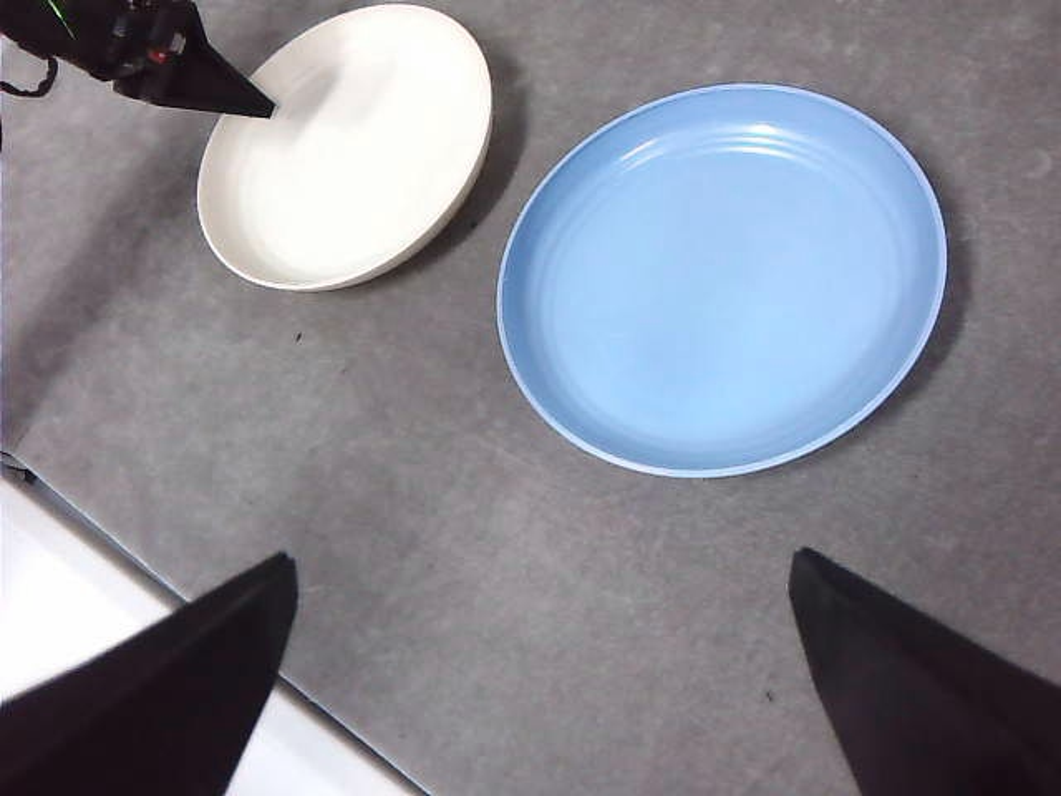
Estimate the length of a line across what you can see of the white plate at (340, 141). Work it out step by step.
Actual size: about 19.5 cm
Opposite edges: (231, 267), (466, 32)
Size in the image = sqrt((466 - 231)^2 + (267 - 32)^2) = 332 px
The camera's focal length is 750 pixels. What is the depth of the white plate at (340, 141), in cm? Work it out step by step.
Depth = focal length * actual size / size in the image = 750 * 19.5 / 332 = 44.1 cm
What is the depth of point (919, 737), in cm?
8.8
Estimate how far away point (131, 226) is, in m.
0.525
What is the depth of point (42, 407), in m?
0.490
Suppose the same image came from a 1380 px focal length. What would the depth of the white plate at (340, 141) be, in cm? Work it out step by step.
Depth = focal length * actual size / size in the image = 1380 * 19.5 / 332 = 81.1 cm
